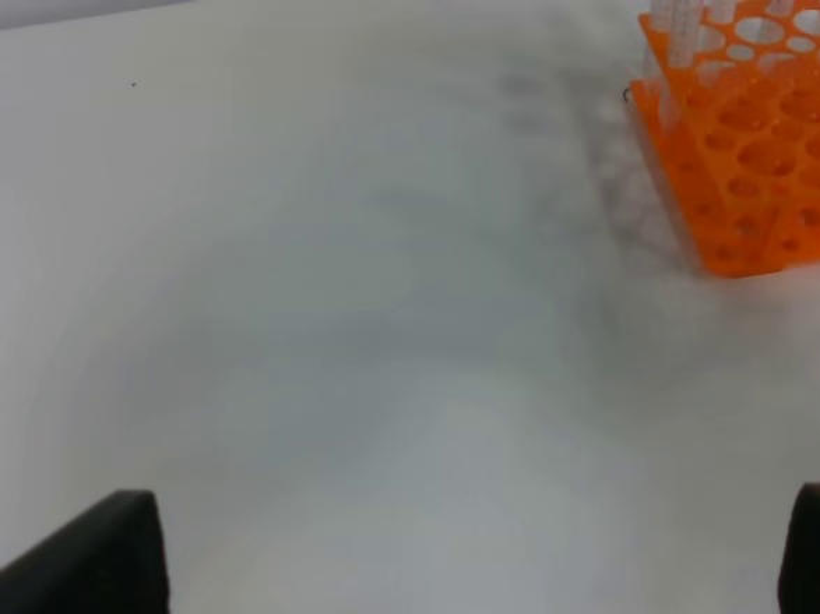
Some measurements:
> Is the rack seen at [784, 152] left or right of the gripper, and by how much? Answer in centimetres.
15.6 centimetres right
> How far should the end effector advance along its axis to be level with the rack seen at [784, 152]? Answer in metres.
0.311 metres
